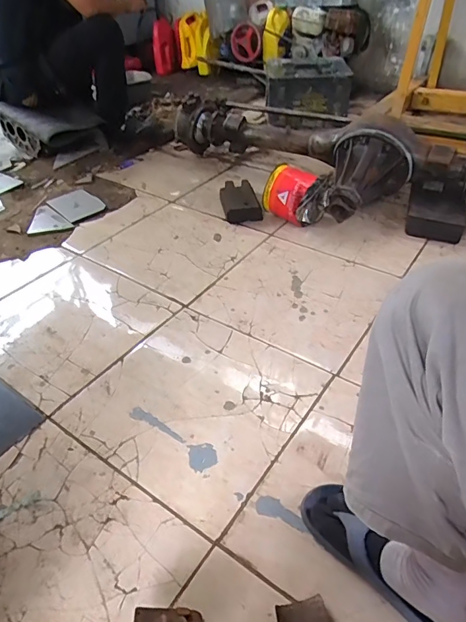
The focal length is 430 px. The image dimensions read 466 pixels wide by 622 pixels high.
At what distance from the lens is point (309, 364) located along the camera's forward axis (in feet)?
3.065

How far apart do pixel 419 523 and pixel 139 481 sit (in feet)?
1.464

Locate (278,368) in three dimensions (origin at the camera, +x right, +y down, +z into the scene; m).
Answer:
(0.097, 0.123, 0.913)

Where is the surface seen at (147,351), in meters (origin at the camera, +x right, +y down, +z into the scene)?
(-0.190, 0.090, 0.957)

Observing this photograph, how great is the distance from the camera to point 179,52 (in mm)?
2432

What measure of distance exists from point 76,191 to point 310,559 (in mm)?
1385

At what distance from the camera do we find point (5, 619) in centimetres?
58.3

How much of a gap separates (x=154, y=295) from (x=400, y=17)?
5.839 feet

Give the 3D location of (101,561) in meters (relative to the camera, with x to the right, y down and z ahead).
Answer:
(-0.194, 0.369, 0.632)

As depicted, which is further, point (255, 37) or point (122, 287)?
point (255, 37)

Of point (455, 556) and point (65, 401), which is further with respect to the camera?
point (65, 401)

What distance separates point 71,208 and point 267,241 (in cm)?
67.6

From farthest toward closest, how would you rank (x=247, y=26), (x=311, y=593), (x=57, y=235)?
(x=247, y=26) → (x=57, y=235) → (x=311, y=593)

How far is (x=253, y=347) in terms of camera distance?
96.7 centimetres

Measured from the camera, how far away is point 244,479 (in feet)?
2.363

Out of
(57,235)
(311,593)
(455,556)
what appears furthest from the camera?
(57,235)

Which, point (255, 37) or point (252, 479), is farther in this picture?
point (255, 37)

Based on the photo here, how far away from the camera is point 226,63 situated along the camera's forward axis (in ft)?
7.637

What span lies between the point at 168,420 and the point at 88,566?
26.8 cm

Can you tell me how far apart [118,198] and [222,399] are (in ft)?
3.029

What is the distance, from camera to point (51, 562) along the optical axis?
0.634 metres

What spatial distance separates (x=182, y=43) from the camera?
2407 millimetres

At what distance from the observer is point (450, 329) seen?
345 millimetres
